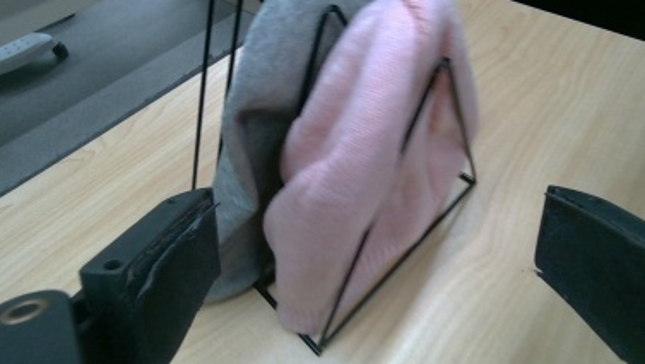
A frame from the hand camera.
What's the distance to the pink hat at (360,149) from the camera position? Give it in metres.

0.132 m from the camera.

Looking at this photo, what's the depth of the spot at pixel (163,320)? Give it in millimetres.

Looks like 70 mm.

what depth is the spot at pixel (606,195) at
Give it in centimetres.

The spot at pixel (606,195) sits about 29.8 cm away.

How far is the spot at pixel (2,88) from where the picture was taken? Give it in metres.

1.453 m from the camera.

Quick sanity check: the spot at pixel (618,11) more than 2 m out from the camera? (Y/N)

N

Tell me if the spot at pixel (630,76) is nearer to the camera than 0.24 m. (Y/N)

N

